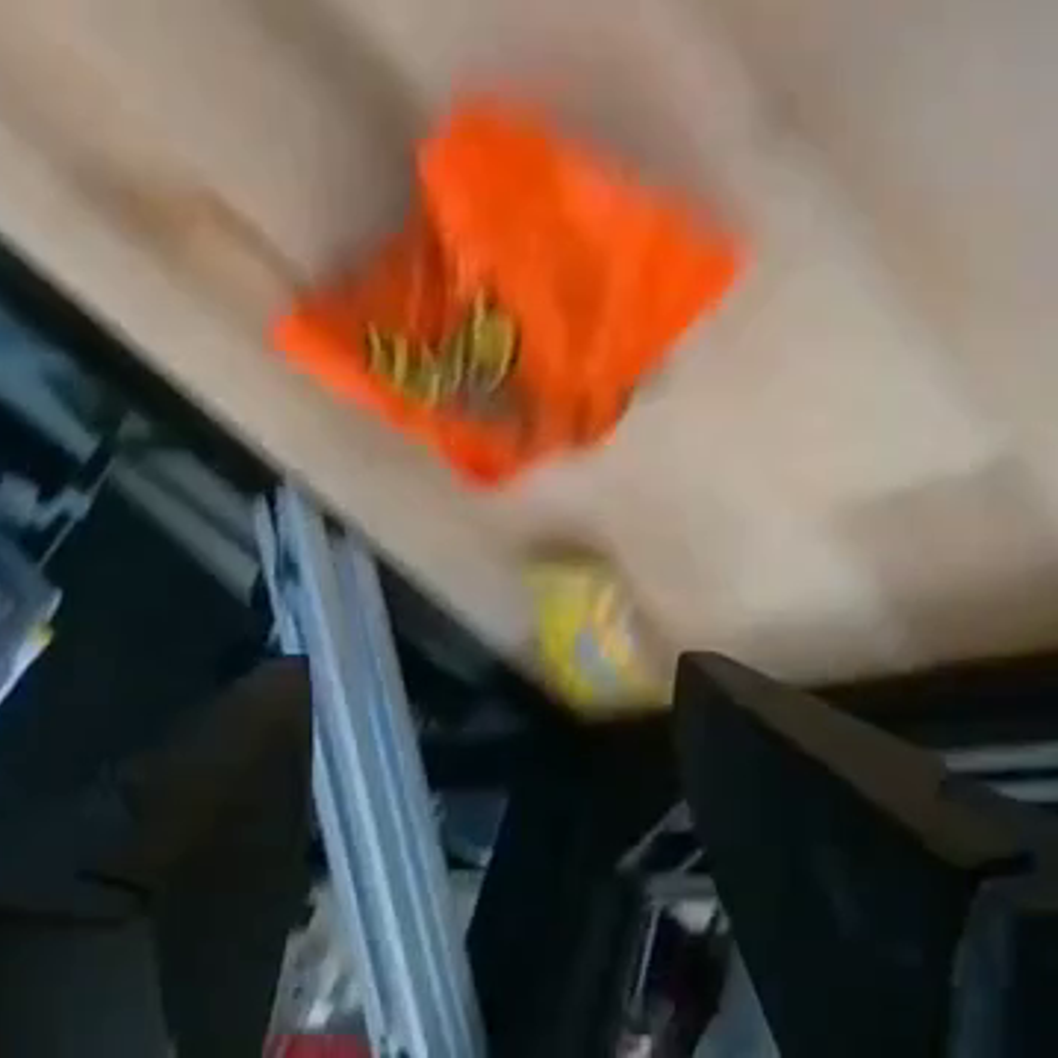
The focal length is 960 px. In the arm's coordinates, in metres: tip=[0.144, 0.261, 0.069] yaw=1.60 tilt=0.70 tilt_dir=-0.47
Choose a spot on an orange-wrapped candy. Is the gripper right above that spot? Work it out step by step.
Orange-wrapped candy: at (499, 278)
Spot straight below the gripper: (648, 362)
Offset right in the picture ≈ -0.021 m
Offset up in the picture ≈ 0.015 m
Picture right, in the arm's axes = (cos(yaw), sin(yaw)) = (cos(1.60), sin(1.60)) = (-0.029, 1.000)
Picture up, in the arm's axes = (-sin(yaw), cos(yaw)) = (-1.000, -0.029)
Move = offset right · picture right + offset up · picture up = -0.021 · (-0.029, 1.000) + 0.015 · (-1.000, -0.029) = (-0.014, -0.021) m
Goal = tip + move = (0.144, 0.261) + (-0.014, -0.021) = (0.130, 0.240) m
Length of the move = √((-0.014)² + (-0.021)²) = 0.025 m
Lined up (within 0.02 m)? 0.025 ≥ 0.02, so no
